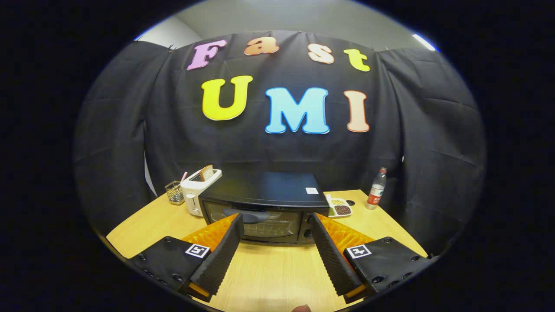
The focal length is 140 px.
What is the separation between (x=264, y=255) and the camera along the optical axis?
0.863ft

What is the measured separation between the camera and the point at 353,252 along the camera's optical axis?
0.061 meters

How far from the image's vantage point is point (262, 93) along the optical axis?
691mm

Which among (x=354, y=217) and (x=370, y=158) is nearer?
(x=354, y=217)

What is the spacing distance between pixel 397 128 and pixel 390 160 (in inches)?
9.48

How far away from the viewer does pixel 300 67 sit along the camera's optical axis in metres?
0.679

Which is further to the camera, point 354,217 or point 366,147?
point 366,147

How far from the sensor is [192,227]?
1.095 ft

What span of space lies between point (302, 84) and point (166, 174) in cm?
105.2

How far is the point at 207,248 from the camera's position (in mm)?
67

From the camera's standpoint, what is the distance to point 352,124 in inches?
28.76

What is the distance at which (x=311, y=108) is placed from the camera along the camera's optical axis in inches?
27.94

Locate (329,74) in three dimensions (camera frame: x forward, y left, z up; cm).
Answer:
(68.9, -30.0, 62.6)

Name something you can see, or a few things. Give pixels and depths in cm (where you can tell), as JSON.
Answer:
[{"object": "bottle", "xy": [376, 188], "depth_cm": 44.6}, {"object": "white sticker", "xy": [311, 190]}, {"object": "toaster oven", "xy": [264, 203]}, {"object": "square black-and-white marker", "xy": [197, 249], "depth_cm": 6.1}]

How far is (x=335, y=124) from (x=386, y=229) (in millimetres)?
646

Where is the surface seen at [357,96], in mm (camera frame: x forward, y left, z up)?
(710, -478, 470)

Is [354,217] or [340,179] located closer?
[354,217]

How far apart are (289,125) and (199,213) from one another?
2.024 ft
